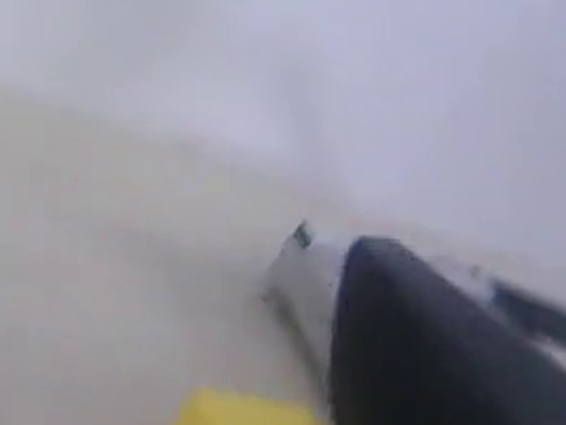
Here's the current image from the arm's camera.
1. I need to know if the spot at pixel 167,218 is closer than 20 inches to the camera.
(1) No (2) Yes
1
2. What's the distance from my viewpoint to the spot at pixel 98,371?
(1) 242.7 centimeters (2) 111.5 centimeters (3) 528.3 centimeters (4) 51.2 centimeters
4
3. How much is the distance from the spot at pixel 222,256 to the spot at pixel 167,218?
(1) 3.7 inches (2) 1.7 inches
2
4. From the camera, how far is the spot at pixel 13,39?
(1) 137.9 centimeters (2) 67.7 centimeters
2
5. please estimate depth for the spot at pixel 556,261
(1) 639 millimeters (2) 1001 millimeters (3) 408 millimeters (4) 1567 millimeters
2
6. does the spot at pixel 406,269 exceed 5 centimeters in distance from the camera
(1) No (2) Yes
2
